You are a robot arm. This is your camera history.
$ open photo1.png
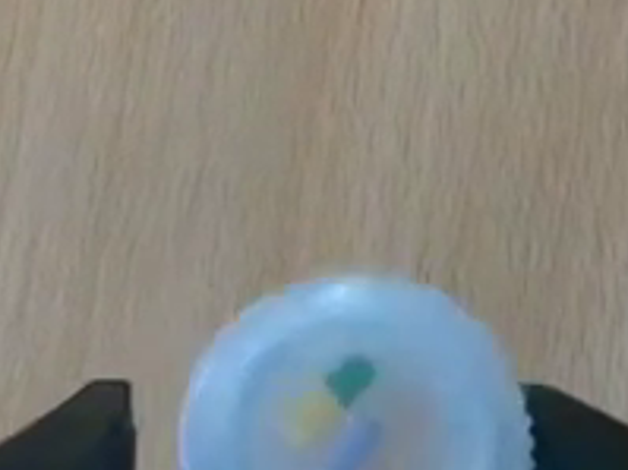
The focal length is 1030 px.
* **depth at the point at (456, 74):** 6.4 inches
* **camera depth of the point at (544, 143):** 6.2 inches
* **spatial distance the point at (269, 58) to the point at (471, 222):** 1.7 inches
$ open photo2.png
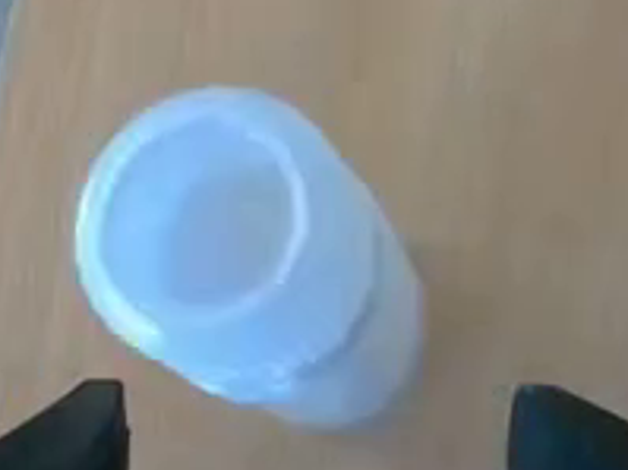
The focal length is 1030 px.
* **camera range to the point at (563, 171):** 6.1 inches
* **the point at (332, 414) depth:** 5.7 inches
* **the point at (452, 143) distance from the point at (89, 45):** 2.8 inches
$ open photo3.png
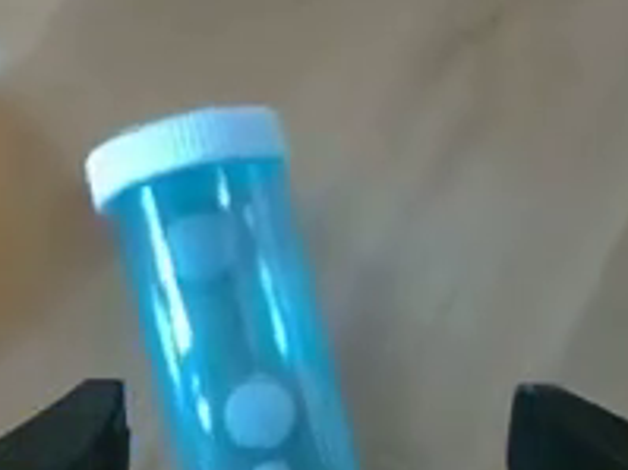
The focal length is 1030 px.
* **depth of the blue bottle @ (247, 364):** 5.1 inches
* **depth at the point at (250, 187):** 5.1 inches
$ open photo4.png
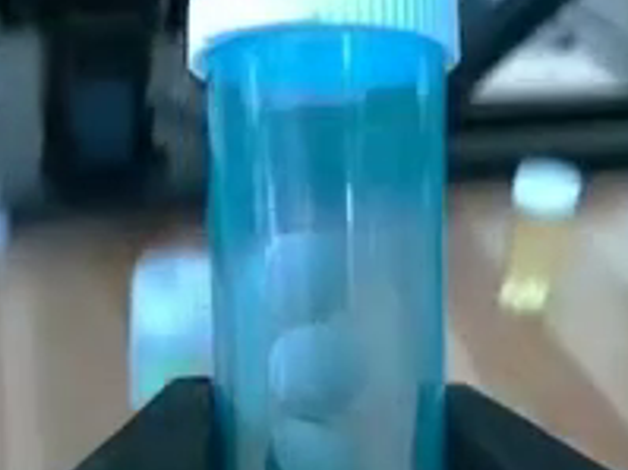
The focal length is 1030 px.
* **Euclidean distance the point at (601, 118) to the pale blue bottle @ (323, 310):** 21.1 inches
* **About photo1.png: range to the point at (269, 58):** 6.6 inches
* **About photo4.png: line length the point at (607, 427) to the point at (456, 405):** 12.2 inches
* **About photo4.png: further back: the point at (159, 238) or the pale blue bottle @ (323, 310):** the point at (159, 238)
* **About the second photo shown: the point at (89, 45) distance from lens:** 7.3 inches
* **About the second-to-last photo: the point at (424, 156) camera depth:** 6.1 inches
